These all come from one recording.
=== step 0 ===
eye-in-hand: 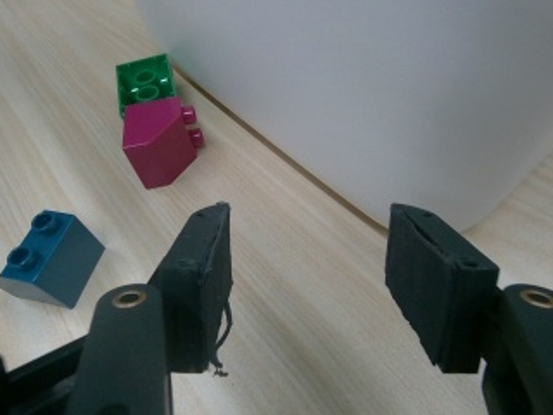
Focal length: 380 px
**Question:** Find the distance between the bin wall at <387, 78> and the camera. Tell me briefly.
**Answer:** 11.0 cm.

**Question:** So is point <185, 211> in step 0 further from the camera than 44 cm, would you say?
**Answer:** nope

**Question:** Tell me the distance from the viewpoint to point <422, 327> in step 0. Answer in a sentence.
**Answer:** Point <422, 327> in step 0 sits about 8.2 cm away.

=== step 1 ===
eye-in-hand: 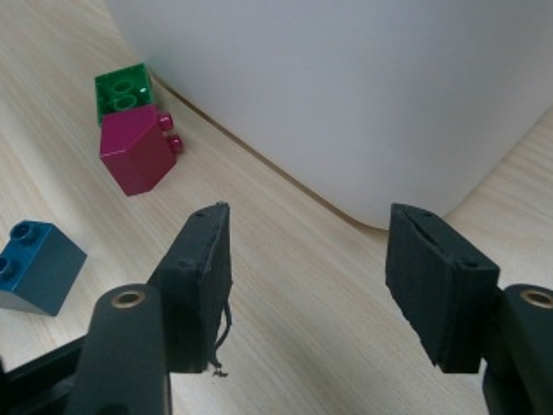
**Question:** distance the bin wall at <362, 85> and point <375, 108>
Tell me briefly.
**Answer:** 0.8 cm or so.

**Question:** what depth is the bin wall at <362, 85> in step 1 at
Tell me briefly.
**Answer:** Somewhere near 10.9 cm.

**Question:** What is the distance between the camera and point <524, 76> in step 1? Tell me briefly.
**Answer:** Somewhere near 10.1 cm.

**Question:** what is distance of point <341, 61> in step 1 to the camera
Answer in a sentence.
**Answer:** The camera is 10.9 cm from point <341, 61> in step 1.

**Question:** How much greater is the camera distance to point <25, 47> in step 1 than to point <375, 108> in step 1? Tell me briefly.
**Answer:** 19.5 cm more distance.

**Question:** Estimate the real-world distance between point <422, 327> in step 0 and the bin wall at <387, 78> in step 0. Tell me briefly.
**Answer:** About 7.0 cm.

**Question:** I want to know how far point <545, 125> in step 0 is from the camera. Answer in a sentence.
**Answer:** I'd estimate 10.4 cm.

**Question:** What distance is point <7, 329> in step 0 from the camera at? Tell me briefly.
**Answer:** About 16.2 cm from the camera.

